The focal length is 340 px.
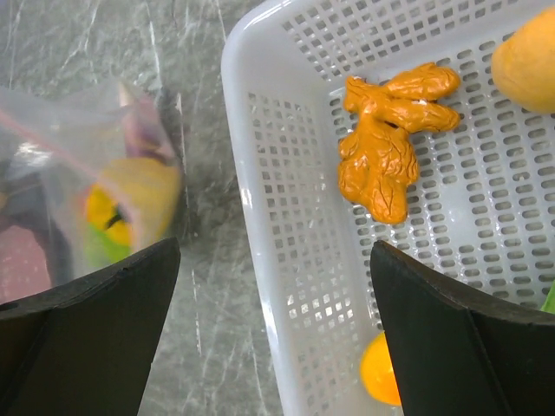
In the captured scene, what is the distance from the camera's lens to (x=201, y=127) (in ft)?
1.33

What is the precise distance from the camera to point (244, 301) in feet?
1.25

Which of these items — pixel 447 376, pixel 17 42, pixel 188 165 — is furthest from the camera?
pixel 17 42

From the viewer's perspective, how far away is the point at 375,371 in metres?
0.26

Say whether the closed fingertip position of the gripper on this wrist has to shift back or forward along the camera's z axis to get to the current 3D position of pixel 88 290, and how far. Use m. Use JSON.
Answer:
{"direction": "back", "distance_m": 0.061}

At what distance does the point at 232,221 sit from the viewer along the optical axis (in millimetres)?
385

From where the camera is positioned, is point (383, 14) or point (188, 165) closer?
point (383, 14)

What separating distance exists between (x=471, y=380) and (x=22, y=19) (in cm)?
81.3

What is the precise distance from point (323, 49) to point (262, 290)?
19.4cm

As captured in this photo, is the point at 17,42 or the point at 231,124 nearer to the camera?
the point at 231,124

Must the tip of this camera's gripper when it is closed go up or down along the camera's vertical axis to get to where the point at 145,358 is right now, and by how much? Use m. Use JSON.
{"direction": "down", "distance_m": 0.034}

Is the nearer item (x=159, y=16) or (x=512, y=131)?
(x=512, y=131)

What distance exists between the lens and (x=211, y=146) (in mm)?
398

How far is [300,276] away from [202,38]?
0.31 meters

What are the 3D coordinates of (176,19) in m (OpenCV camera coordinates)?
(-0.135, -0.233, 0.421)

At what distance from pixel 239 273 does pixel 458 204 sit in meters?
0.23

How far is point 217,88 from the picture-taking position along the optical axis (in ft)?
1.29

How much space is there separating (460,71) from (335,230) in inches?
6.51

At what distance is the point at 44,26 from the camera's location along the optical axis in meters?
0.56

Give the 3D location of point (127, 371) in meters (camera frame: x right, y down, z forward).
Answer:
(-0.048, 0.051, 0.103)

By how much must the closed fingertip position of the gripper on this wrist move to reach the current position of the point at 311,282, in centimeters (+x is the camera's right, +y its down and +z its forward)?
(2.7, 4.2, 12.2)

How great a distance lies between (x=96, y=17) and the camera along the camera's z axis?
1.627 feet

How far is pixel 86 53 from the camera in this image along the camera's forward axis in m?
0.51

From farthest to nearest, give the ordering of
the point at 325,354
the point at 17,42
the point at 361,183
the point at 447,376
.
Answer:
the point at 17,42 > the point at 361,183 > the point at 325,354 > the point at 447,376

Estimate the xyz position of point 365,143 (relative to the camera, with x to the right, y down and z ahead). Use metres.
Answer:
(0.067, -0.052, 0.281)

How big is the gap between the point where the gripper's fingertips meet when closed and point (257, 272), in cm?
9.9

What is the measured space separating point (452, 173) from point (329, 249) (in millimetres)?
118
